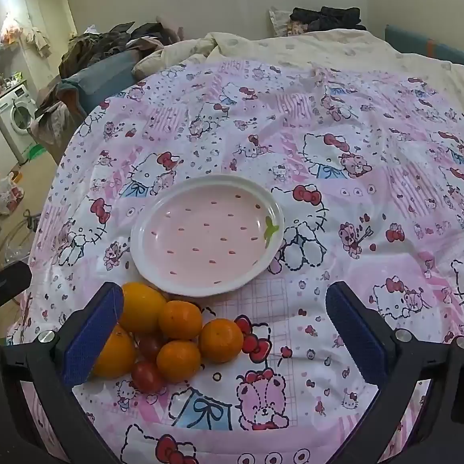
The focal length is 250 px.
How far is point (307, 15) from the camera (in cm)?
108.0
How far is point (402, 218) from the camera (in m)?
0.276
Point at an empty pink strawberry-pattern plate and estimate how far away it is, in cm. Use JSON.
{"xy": [209, 234], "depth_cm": 33.5}
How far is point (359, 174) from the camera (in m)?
0.344
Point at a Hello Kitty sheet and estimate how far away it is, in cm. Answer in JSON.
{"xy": [375, 156], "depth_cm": 35.0}
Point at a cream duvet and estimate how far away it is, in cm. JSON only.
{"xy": [335, 52], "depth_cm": 88.5}
